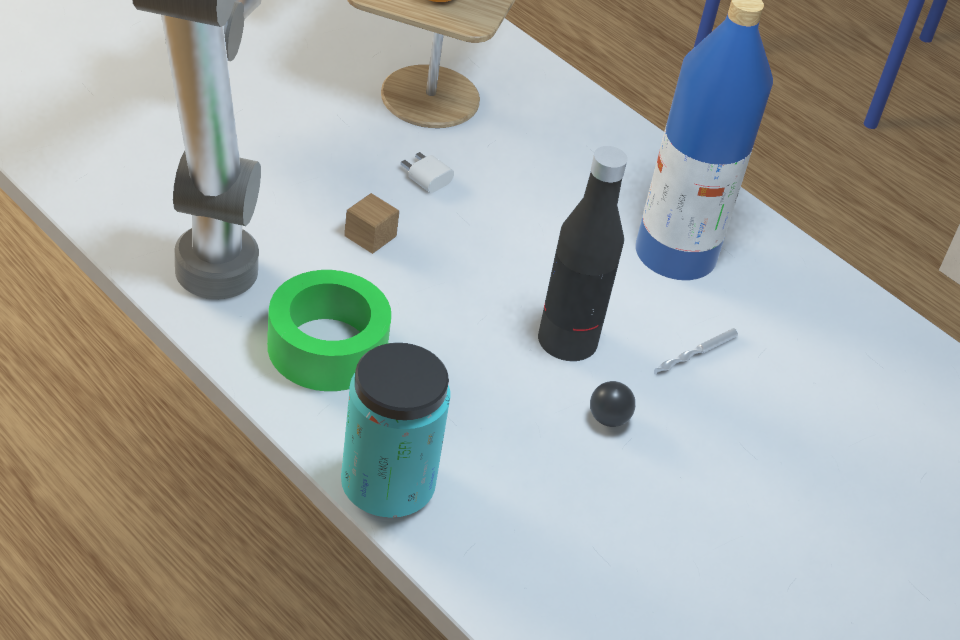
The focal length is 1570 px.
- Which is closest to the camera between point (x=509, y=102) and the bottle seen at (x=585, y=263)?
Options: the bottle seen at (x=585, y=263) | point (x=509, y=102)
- the bottle seen at (x=585, y=263)
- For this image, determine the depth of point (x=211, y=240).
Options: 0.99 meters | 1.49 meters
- 1.49 meters
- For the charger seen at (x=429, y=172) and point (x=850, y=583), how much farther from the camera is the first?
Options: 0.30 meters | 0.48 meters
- 0.30 meters
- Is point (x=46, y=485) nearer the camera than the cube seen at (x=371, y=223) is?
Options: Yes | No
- No
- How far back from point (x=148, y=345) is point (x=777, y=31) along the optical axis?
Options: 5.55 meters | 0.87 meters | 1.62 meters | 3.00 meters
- 0.87 meters
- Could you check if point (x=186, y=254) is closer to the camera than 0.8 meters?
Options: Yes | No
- No
